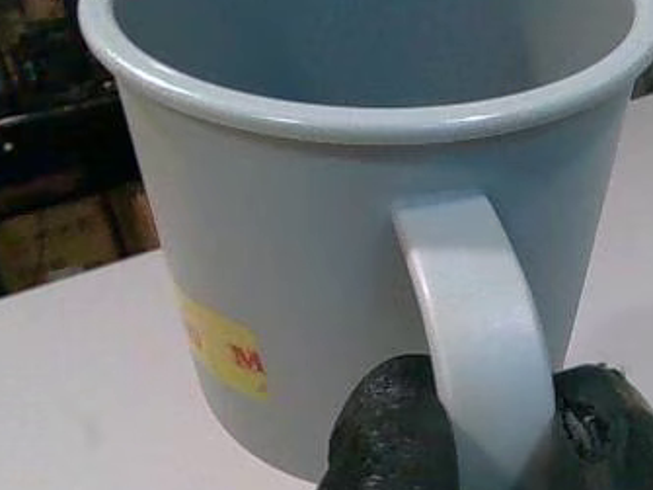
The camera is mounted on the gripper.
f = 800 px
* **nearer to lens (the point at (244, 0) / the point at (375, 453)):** point at (375, 453)
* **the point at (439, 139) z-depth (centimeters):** 9
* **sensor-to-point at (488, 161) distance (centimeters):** 9
